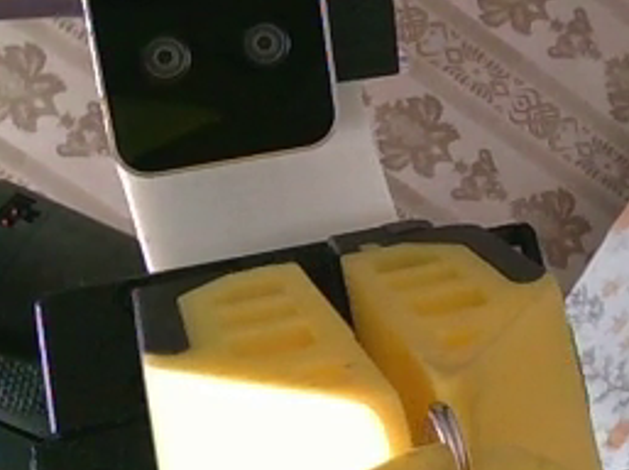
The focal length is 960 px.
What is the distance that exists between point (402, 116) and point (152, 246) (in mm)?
593

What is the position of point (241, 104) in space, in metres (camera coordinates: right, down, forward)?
(-0.013, -0.024, 0.180)

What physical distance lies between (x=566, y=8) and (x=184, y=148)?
0.648 metres

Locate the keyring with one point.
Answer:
(444, 429)

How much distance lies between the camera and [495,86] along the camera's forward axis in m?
0.767

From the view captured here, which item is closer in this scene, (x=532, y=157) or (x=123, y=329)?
(x=123, y=329)

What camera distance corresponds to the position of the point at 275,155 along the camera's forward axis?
184mm

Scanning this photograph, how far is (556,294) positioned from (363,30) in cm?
7.7

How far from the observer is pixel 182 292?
153mm

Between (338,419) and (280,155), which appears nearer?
(338,419)

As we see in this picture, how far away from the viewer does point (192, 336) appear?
0.434ft

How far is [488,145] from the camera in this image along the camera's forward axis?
2.534 feet

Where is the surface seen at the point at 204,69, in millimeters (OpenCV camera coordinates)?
(-20, -30, 177)

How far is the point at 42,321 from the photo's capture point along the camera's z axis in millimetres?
174

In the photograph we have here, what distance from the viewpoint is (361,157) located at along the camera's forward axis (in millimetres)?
188

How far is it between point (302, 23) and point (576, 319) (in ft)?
1.783

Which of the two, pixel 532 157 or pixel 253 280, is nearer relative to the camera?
pixel 253 280

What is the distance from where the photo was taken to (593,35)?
766mm
